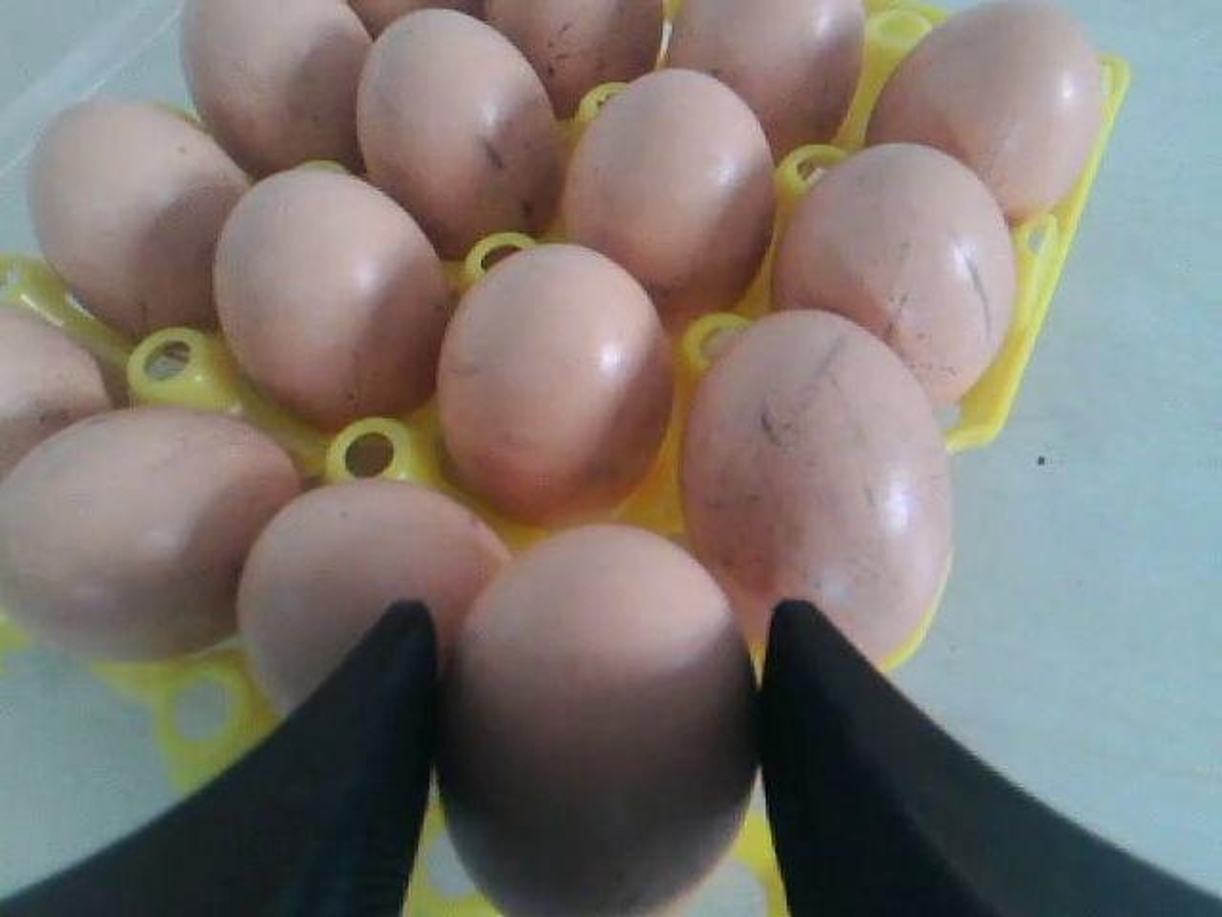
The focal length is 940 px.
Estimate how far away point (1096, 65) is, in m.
0.182
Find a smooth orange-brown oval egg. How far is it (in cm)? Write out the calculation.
Pixel: (816, 469)
Opposite edges: (680, 477), (948, 493)
Size in the image = √((948 − 680)² + (493 − 477)²) = 268 px
True size ≈ 4.1 cm
Distance from the camera = focal length × true size / size in the image = 940 × 4.1 / 268 = 14.4 cm
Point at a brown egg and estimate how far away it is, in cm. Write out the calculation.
Pixel: (596, 763)
Opposite edges: (443, 721), (753, 721)
Size in the image = 753 − 443 = 310 px
True size ≈ 2.9 cm
Distance from the camera = focal length × true size / size in the image = 940 × 2.9 / 310 = 8.8 cm
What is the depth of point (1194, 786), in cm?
17.7
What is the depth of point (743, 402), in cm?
14.3
